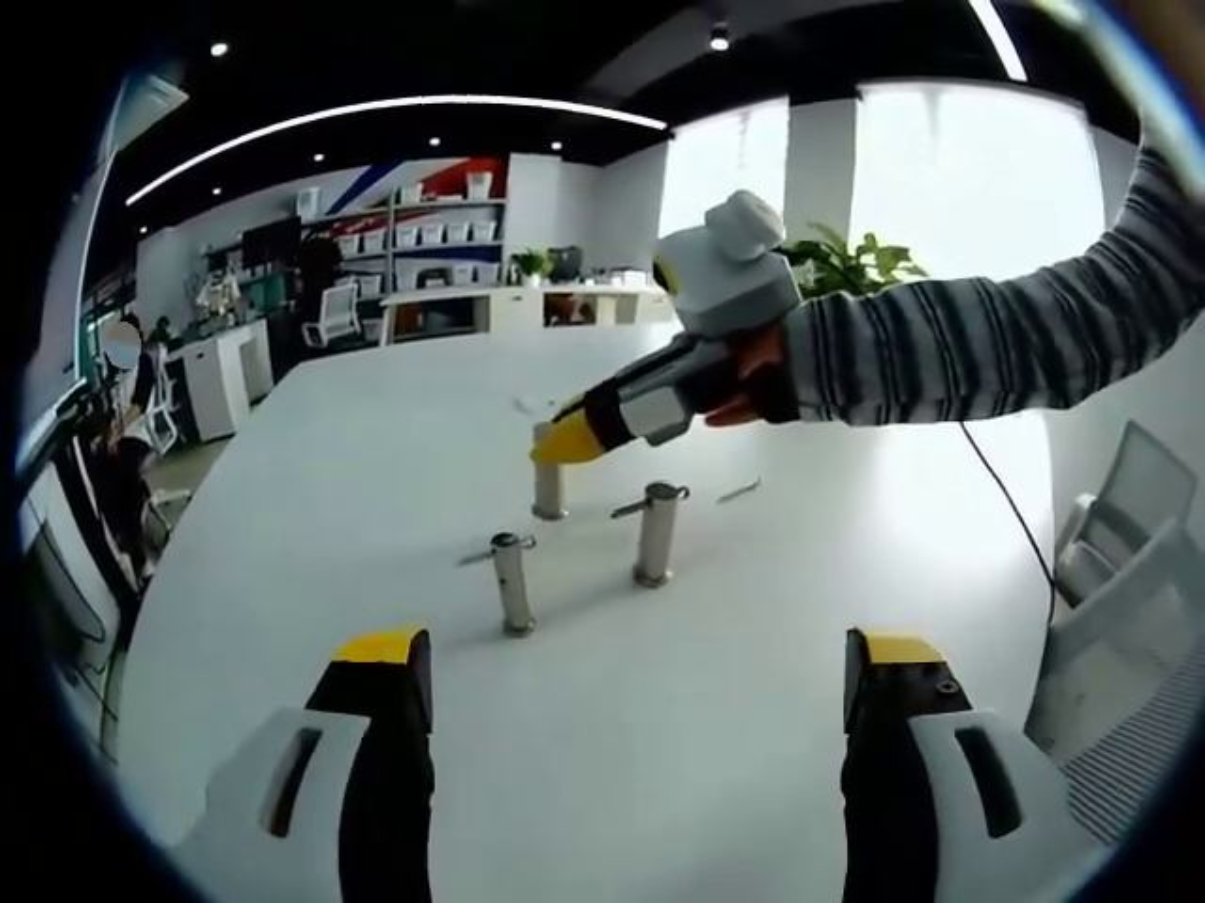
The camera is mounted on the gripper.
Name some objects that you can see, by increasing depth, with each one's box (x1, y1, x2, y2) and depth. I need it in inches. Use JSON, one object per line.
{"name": "metal cylinder", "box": [491, 532, 535, 636], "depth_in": 6.7}
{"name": "metal cylinder", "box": [633, 482, 689, 589], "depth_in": 9.3}
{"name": "metal cylinder", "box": [531, 423, 567, 521], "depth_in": 11.3}
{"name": "green potted plant", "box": [783, 224, 926, 299], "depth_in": 28.9}
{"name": "green potted plant", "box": [512, 248, 552, 288], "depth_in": 116.8}
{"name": "white mesh chair", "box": [301, 280, 362, 348], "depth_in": 119.5}
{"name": "white storage bin", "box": [362, 228, 386, 254], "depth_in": 137.5}
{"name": "white storage bin", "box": [356, 275, 384, 297], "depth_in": 143.2}
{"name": "white storage bin", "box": [394, 224, 418, 248], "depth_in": 143.6}
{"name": "white storage bin", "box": [467, 173, 493, 199], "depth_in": 154.8}
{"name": "white storage bin", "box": [471, 220, 497, 243], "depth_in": 164.4}
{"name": "white storage bin", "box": [476, 263, 501, 284], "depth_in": 174.4}

